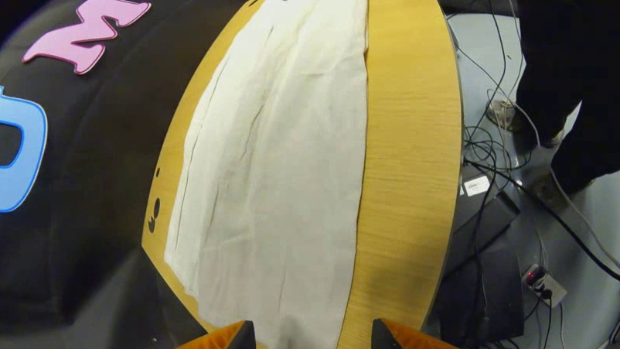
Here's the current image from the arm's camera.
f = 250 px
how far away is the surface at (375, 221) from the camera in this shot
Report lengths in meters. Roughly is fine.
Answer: around 0.16 m
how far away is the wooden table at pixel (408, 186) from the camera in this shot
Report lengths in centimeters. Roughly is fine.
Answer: around 16 cm
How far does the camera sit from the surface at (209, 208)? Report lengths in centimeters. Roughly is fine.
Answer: around 31 cm
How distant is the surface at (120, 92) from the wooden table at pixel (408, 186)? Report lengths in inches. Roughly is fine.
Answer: around 29 in
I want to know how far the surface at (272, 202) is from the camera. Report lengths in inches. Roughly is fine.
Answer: around 9 in
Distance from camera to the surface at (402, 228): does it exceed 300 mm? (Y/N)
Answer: N
